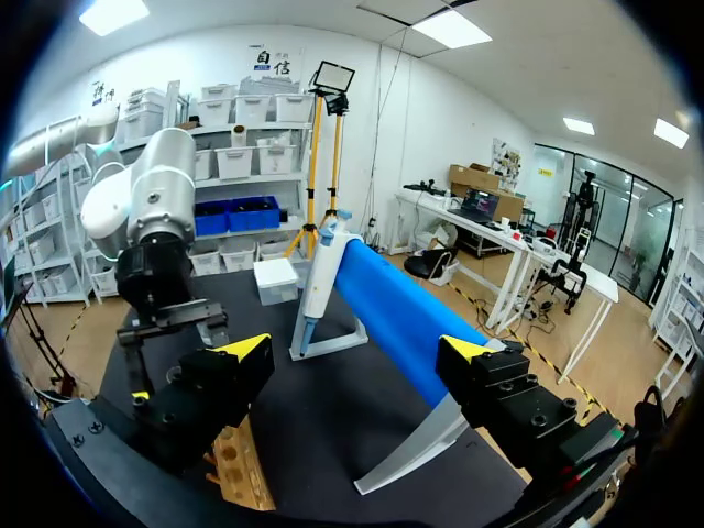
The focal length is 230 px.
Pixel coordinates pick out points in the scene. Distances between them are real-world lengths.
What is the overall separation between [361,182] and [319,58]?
1503 mm

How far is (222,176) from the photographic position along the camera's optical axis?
4.692ft

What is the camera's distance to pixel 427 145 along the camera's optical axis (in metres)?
2.691

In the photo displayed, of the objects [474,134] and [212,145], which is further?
[474,134]

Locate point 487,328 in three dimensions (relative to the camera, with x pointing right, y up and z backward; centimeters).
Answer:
(107.6, -58.9, -162.3)

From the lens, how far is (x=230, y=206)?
1.914 metres

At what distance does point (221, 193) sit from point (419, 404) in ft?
7.688

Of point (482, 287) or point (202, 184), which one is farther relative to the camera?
point (482, 287)

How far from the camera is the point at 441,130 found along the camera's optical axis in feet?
8.796

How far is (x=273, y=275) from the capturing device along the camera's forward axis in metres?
0.570

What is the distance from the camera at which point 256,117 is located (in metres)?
1.412

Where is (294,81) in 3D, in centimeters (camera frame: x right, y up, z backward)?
(-61.1, 170.9, -174.1)

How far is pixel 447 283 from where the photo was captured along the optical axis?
2288 mm

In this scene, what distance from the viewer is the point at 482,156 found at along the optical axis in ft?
10.451

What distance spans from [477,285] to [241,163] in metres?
2.511

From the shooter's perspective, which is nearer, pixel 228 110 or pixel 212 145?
pixel 228 110

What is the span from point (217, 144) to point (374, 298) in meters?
2.157

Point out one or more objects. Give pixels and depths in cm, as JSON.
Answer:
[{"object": "white pipette", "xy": [320, 286], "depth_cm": 28.2}, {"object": "blue stand", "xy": [396, 314], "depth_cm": 19.3}]
